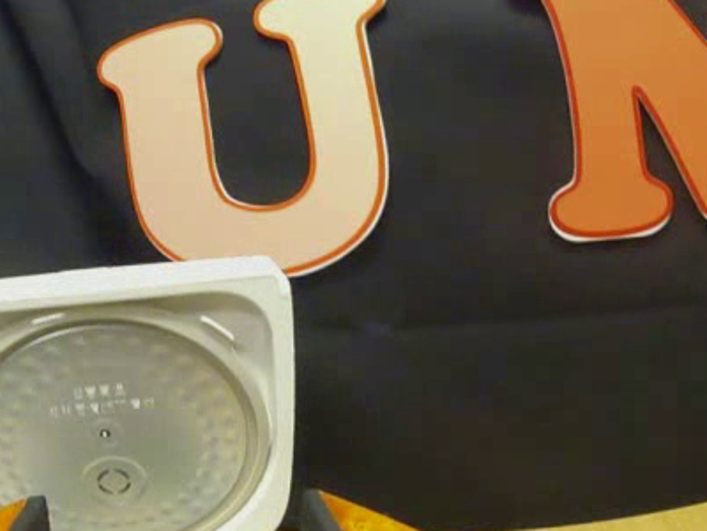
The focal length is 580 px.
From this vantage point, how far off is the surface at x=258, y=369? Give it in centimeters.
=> Roughly 32 centimeters
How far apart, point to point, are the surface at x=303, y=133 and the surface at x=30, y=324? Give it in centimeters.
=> Roughly 32 centimeters
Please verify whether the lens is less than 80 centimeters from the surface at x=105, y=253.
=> Yes
